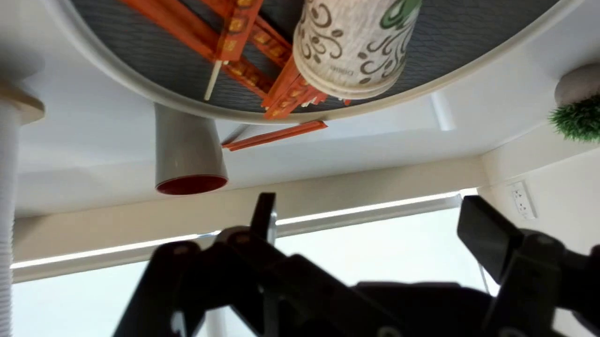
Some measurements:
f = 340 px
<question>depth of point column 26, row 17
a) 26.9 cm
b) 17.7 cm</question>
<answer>a) 26.9 cm</answer>
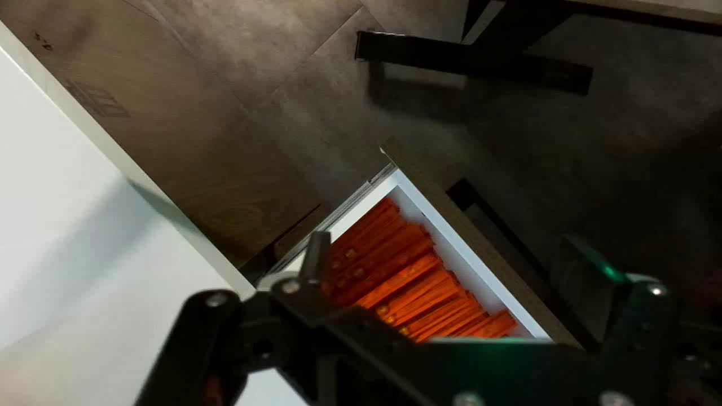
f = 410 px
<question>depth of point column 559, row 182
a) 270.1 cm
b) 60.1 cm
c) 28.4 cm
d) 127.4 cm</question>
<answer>d) 127.4 cm</answer>
